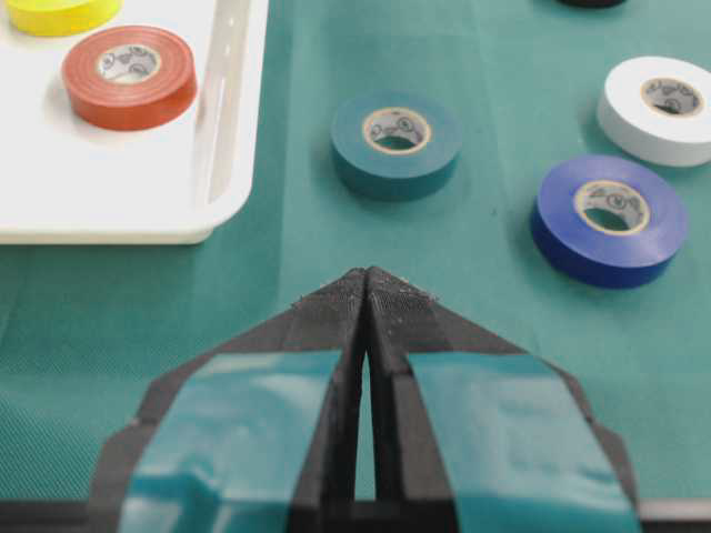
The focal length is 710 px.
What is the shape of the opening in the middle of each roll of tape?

Round, like a circle

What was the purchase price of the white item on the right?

The price cannot be determined from the photo.

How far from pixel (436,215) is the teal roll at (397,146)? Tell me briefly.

Taking depth into account, the teal roll at (397,146) and pixel (436,215) are 0.046 meters apart.

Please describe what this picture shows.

The picture shows several rolls of coloured tape, some on a green surface and some on a white tray, with the dark and teal jaws of a gripper in the foreground.

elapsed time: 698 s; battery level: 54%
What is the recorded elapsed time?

The recorded elapsed time is 698 s.

